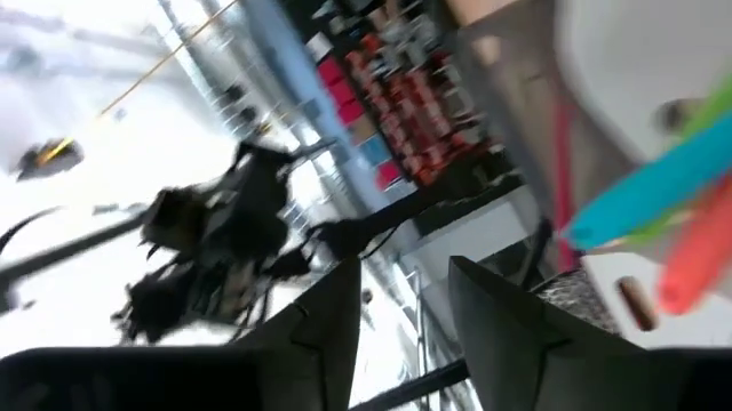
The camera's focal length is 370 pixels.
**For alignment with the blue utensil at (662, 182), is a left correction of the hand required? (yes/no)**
no

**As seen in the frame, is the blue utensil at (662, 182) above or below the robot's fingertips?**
above

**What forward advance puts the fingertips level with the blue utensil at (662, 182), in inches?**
0.9

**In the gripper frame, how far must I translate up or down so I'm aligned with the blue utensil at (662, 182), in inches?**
0.8 up

